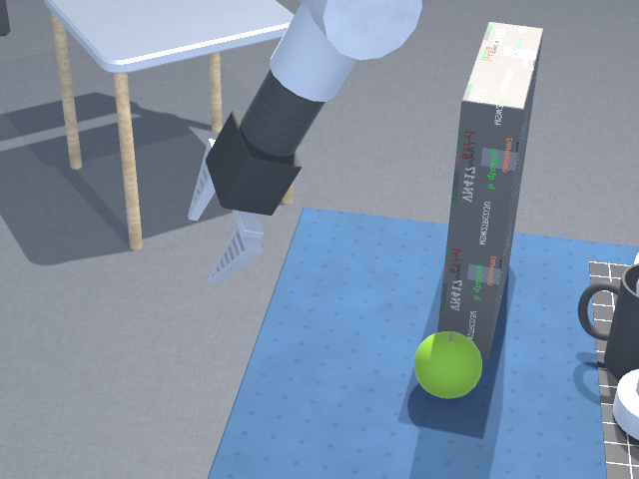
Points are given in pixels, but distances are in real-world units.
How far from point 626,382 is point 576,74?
7.285 ft

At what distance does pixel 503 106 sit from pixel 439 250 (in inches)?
14.07

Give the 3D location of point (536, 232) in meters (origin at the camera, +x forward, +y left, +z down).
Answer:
(2.563, -0.494, -0.017)

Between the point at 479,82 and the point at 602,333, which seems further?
the point at 602,333

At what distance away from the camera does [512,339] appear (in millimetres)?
1217

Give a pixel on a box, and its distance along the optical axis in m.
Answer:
[488, 181], 1.065 m

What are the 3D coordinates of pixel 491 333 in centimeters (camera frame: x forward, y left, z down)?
(116.7, -17.8, 9.8)

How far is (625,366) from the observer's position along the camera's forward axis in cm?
115.5

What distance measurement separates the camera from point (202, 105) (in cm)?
301.5

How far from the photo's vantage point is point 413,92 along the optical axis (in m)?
3.097

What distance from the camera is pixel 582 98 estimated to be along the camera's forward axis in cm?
308.7

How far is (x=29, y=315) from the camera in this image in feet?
7.505

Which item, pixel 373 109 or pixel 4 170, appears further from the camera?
pixel 373 109

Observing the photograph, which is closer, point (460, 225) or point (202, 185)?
point (202, 185)

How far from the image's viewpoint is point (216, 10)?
2.410 metres

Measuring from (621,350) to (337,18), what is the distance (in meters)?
0.622

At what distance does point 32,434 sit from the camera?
201.8 centimetres

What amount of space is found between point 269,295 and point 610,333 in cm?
125.7
